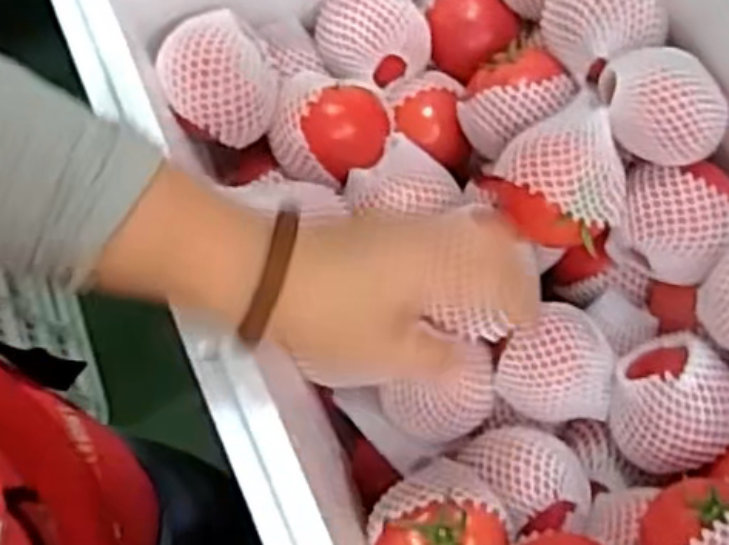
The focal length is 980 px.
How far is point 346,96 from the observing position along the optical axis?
2.003ft

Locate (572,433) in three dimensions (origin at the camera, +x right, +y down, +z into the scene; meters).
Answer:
(0.132, 0.102, 0.611)

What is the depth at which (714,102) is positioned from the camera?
536mm

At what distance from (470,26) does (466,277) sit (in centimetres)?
18.5

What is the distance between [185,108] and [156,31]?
0.066 meters

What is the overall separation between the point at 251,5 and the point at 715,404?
376 mm

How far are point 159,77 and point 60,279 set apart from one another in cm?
20.8

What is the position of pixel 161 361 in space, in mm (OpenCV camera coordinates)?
(-284, 125, 1435)

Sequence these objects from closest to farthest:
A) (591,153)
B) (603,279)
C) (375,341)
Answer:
(375,341), (591,153), (603,279)

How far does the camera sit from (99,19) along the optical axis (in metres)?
0.556

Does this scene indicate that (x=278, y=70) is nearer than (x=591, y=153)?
No

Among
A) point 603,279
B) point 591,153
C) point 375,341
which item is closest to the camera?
point 375,341

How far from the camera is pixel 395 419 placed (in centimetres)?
61.6

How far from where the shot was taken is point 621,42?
0.569 m

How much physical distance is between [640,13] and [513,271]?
0.174 m

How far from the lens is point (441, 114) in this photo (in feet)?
2.120

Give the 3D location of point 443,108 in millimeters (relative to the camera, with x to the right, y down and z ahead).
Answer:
(53, -110, 647)

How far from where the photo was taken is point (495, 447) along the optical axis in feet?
1.926

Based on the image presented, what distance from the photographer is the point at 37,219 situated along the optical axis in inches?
15.84

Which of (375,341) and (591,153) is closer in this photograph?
(375,341)

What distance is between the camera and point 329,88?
608 millimetres

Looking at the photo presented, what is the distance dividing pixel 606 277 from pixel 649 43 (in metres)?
0.153
